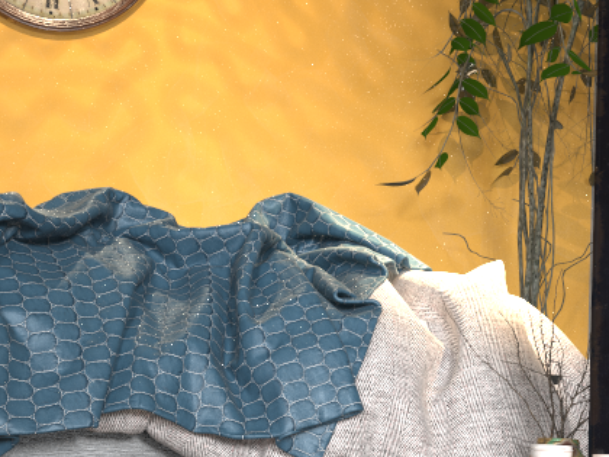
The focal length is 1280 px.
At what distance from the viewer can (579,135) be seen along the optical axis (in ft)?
16.5

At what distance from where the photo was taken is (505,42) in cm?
500

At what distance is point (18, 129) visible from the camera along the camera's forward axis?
4.45 meters

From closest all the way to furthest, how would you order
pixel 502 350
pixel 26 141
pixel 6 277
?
pixel 6 277, pixel 502 350, pixel 26 141

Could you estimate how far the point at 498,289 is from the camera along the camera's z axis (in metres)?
2.51

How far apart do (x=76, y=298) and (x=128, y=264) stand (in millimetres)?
155

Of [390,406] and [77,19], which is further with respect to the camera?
[77,19]

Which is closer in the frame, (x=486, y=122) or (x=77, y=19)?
(x=77, y=19)

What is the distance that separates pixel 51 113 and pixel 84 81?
0.53 feet

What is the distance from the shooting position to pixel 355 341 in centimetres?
225

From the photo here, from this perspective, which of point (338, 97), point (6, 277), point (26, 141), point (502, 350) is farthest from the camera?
point (338, 97)

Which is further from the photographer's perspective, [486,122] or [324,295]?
[486,122]

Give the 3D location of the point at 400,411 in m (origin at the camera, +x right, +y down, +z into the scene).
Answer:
(0.17, 0.32, 2.21)

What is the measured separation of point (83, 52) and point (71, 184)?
471 mm

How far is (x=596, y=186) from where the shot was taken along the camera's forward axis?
2.01 meters

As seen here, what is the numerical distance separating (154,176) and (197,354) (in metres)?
2.42

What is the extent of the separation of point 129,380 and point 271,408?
240 mm

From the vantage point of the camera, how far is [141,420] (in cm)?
214

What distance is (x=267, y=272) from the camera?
93.8 inches

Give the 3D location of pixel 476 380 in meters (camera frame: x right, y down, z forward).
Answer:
(0.31, 0.27, 2.29)

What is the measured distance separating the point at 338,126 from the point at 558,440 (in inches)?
109

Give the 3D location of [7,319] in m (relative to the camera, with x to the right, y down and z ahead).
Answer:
(-0.48, 0.15, 2.12)

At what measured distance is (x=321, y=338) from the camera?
7.26 ft
